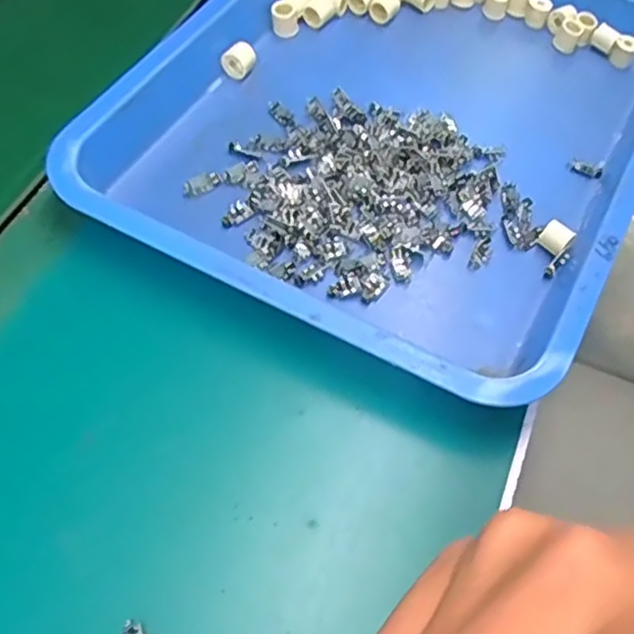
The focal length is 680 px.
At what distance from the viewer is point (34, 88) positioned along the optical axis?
0.55 meters

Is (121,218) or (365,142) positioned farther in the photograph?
(365,142)

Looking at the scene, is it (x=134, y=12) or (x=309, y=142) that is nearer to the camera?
(x=309, y=142)

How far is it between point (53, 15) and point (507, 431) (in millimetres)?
492

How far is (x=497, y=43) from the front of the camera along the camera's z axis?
593 mm

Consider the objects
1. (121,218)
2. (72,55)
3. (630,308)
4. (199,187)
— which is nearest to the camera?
(121,218)

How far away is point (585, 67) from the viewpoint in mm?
589

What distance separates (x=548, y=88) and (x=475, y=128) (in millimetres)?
104

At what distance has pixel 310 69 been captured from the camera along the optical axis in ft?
1.83

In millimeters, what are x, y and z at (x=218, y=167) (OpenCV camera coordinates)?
(-65, -101, 486)

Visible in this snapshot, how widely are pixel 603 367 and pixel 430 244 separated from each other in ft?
3.22

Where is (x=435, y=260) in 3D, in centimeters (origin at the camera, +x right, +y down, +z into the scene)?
(8.0, -3.7, 45.0)

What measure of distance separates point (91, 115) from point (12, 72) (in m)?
0.13

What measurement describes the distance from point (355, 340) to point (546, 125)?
0.28 m

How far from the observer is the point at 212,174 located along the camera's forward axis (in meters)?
0.48

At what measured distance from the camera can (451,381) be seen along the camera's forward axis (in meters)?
0.37

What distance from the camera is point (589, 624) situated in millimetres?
113

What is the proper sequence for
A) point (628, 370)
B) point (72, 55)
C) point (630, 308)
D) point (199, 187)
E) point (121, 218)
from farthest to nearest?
point (628, 370) → point (630, 308) → point (72, 55) → point (199, 187) → point (121, 218)

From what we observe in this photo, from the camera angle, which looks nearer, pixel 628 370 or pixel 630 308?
pixel 630 308

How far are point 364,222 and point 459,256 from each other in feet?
0.22

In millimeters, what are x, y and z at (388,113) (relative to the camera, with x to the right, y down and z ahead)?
(55, -149, 517)

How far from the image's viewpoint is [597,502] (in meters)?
1.04

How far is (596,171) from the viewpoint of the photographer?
509 millimetres
